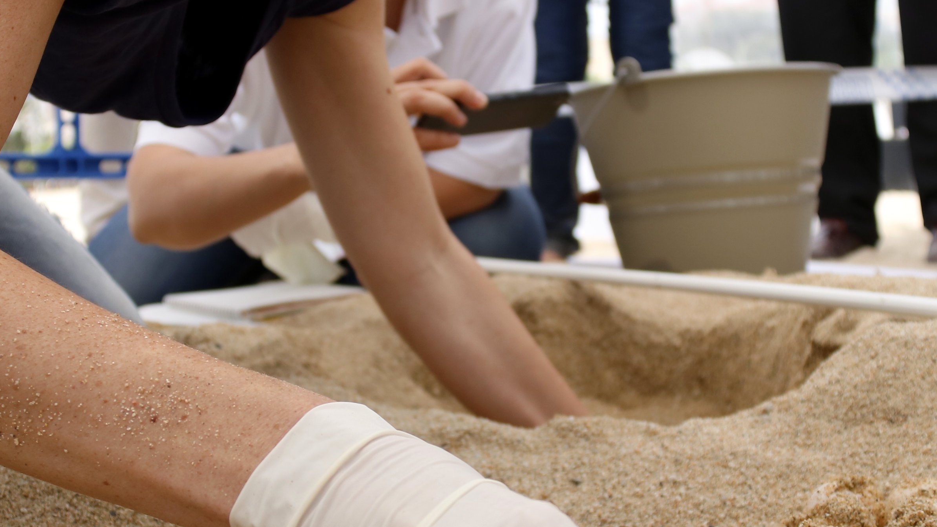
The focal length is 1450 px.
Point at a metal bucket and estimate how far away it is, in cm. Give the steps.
Pixel: (710, 164)
Opposite edges: (592, 164), (821, 161)
Apparent size = √((821 - 592)² + (164 - 161)²) = 229 px
True size ≈ 23.6 cm
Depth = focal length × true size / apparent size = 1450 × 23.6 / 229 = 149.4 cm
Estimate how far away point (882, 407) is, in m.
0.915
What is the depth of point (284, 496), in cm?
58.7
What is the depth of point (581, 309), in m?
1.390
